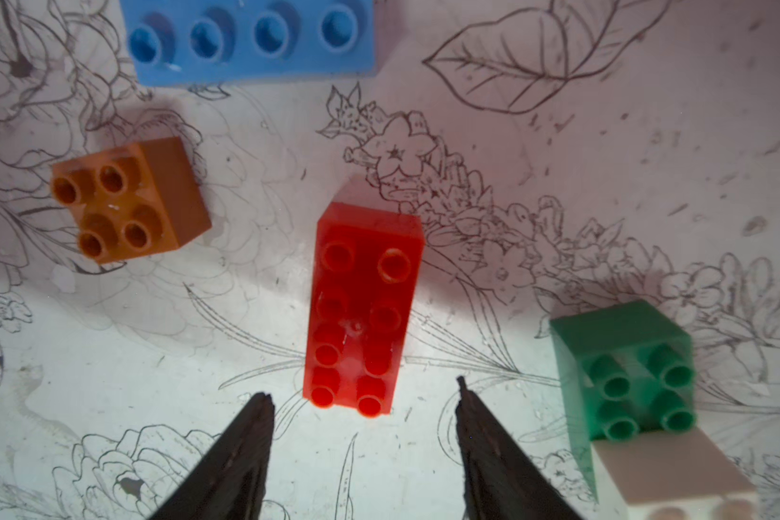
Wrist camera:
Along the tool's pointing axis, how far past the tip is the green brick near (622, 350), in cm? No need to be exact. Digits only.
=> 1
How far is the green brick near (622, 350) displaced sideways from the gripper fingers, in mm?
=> right 78
